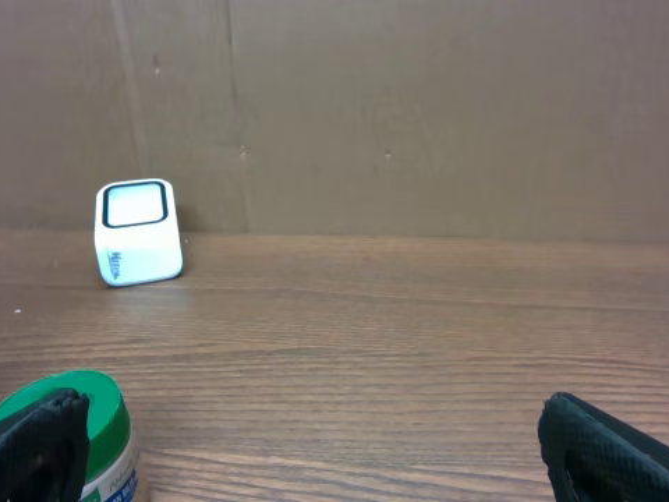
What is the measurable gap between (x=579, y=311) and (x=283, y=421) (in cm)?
32.1

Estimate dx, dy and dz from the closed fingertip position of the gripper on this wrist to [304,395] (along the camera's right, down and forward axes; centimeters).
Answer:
(-2.2, 7.9, 26.1)

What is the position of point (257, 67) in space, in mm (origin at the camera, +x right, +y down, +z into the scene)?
(-96, -227, 555)

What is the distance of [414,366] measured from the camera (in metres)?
0.387

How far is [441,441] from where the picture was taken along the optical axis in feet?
1.037

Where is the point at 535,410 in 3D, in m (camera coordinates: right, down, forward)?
(0.151, 0.120, 0.342)

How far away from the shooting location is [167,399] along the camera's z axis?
0.351m

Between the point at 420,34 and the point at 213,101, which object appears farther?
the point at 213,101

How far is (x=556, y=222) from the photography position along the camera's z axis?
0.614m

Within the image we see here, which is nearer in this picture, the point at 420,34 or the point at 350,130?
the point at 420,34

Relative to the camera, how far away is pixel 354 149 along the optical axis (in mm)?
591

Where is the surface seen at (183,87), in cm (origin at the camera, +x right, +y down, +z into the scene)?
(-19.4, -21.0, 57.2)

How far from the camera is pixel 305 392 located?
14.15 inches

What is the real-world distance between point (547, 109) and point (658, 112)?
0.129m

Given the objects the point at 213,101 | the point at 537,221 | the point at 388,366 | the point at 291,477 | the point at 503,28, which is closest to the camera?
the point at 291,477

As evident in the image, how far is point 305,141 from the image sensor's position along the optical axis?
0.591m

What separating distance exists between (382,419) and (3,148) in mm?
647

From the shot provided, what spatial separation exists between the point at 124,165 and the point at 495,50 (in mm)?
504

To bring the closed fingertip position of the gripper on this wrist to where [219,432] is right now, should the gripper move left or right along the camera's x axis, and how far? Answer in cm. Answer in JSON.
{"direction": "left", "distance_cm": 8.1}

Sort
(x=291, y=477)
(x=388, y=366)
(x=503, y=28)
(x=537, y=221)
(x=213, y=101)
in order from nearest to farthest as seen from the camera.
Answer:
(x=291, y=477)
(x=388, y=366)
(x=503, y=28)
(x=213, y=101)
(x=537, y=221)

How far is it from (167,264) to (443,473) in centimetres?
36.6

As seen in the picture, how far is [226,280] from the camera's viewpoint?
0.523 meters

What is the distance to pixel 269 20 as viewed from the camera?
1.739 ft

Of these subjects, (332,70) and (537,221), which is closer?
(332,70)

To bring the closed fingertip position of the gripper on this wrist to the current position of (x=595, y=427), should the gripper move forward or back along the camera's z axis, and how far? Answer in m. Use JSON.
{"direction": "back", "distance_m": 0.017}

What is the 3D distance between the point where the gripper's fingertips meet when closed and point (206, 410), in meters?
0.279

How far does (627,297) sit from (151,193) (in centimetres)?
55.4
